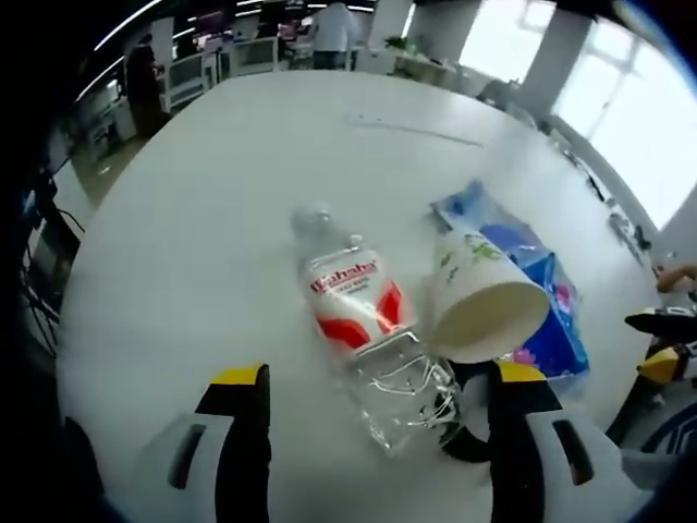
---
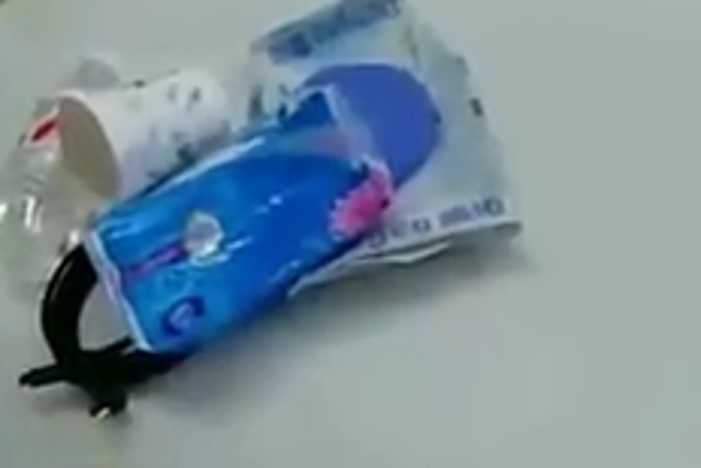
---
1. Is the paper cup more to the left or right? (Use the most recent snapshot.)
left
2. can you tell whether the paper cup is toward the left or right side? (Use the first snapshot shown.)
right
